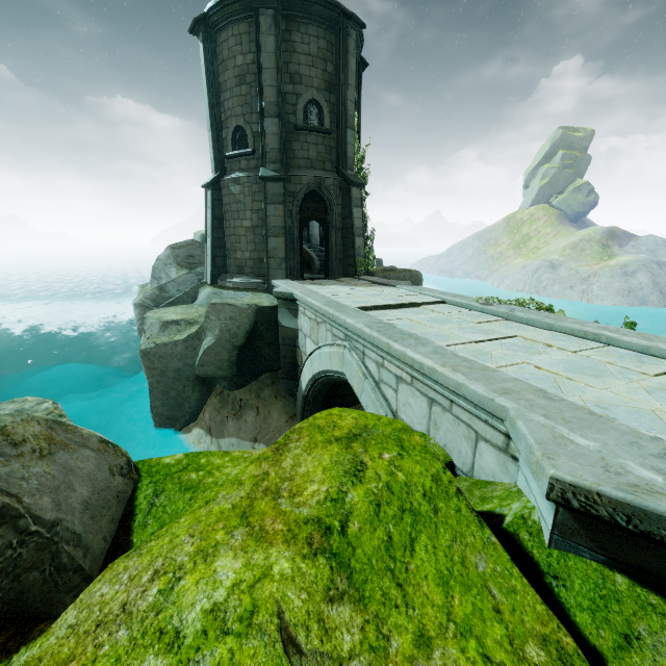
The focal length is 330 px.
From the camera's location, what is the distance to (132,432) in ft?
47.3

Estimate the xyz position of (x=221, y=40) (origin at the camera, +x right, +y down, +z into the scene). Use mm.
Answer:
(-4215, -11037, 12547)

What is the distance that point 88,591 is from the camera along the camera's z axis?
1962 millimetres

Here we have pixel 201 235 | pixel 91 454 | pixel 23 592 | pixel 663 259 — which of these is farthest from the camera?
pixel 663 259

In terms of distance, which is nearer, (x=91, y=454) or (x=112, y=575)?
(x=112, y=575)

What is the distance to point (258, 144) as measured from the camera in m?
12.8

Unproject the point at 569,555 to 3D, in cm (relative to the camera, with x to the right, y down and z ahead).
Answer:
(171, 161, 241)

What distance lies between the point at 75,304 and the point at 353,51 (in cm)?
9174

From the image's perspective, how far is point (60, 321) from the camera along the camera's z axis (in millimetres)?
66250

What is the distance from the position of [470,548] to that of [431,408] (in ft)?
7.71

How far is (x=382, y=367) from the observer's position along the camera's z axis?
220 inches

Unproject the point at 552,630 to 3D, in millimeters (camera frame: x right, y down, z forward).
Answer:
(1229, 1667, 1868)

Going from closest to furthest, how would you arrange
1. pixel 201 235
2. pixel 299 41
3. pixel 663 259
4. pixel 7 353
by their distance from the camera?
pixel 299 41 → pixel 201 235 → pixel 663 259 → pixel 7 353

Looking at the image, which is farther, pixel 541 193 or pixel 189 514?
pixel 541 193

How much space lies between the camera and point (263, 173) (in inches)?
490

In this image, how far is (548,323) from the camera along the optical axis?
6332 millimetres

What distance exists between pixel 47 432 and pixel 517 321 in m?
7.65

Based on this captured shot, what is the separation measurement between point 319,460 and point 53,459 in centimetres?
229

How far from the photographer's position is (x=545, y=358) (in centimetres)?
491

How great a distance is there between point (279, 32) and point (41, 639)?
15.6 m

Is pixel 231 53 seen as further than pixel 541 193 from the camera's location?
No

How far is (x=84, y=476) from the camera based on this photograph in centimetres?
297

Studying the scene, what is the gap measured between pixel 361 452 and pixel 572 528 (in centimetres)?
157
